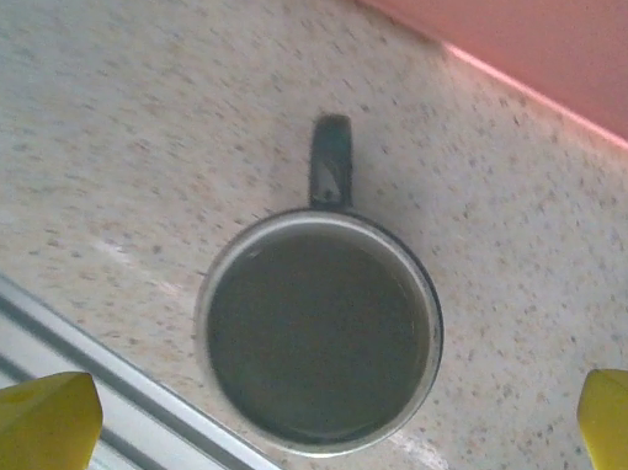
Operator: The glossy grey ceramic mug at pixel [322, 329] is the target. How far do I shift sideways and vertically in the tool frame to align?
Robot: 0.4cm left, then 2.3cm down
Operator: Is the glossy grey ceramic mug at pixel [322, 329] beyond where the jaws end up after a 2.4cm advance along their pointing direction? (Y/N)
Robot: Y
